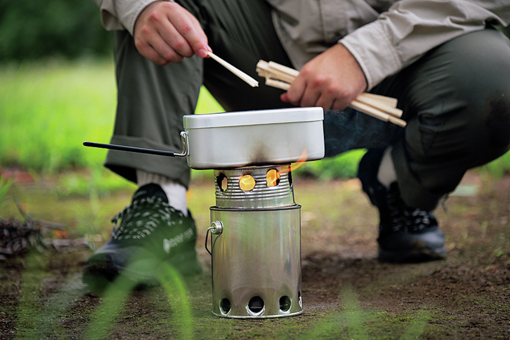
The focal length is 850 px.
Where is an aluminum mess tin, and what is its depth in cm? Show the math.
Pixel: (254, 137)
Endpoints: (186, 142), (323, 132)
Size in pixels = sqrt((323 - 186)^2 + (142 - 132)^2) = 137 px
Real size ≈ 15.9 cm
Distance from the camera = focal length * real size / size in pixels = 850 * 15.9 / 137 = 98.6 cm
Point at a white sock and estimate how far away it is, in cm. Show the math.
Pixel: (168, 188)
Endpoints: (136, 170), (187, 208)
Size in pixels = sqrt((187 - 136)^2 + (208 - 170)^2) = 64 px
Real size ≈ 9.3 cm
Distance from the camera = focal length * real size / size in pixels = 850 * 9.3 / 64 = 123.5 cm
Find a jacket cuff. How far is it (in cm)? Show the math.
Pixel: (373, 52)
Endpoints: (359, 28), (387, 76)
Size in pixels = sqrt((387 - 359)^2 + (76 - 28)^2) = 56 px
Real size ≈ 7.8 cm
Distance from the camera = focal length * real size / size in pixels = 850 * 7.8 / 56 = 118.4 cm
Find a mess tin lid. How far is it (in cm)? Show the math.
Pixel: (253, 117)
Endpoints: (184, 122), (323, 113)
Size in pixels = sqrt((323 - 184)^2 + (122 - 113)^2) = 139 px
Real size ≈ 16.1 cm
Distance from the camera = focal length * real size / size in pixels = 850 * 16.1 / 139 = 98.5 cm
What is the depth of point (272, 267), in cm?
101.2
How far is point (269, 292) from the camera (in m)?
1.014
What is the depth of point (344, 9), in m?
1.244
